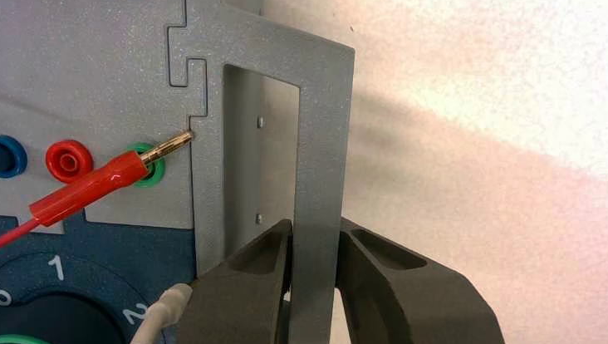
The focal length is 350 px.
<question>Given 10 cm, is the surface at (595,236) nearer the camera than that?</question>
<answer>No.</answer>
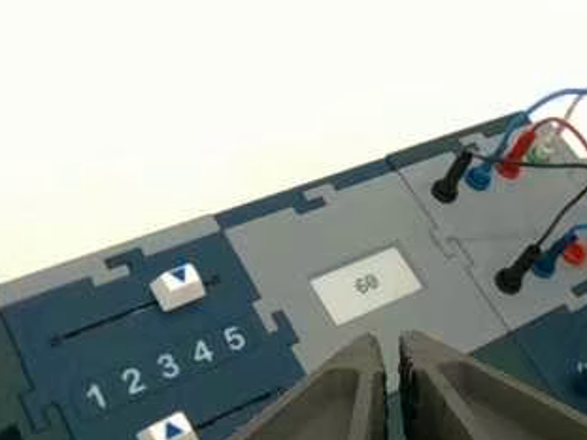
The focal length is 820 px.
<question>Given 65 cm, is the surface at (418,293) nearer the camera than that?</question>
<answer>Yes.</answer>
